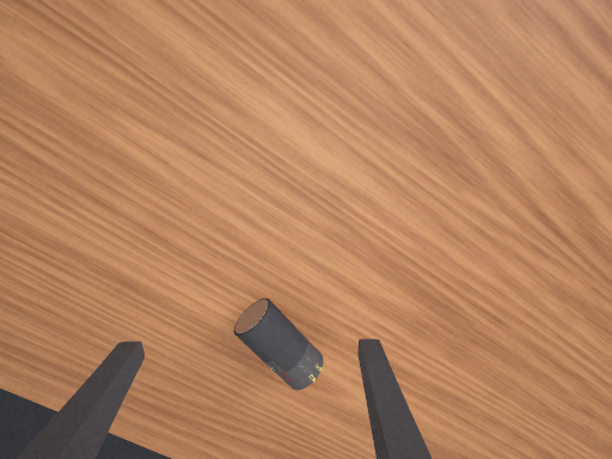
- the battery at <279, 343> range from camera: 18 centimetres
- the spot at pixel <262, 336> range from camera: 17 centimetres
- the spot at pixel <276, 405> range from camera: 23 centimetres
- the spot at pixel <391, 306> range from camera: 19 centimetres
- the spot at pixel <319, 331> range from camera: 20 centimetres
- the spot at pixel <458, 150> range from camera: 16 centimetres
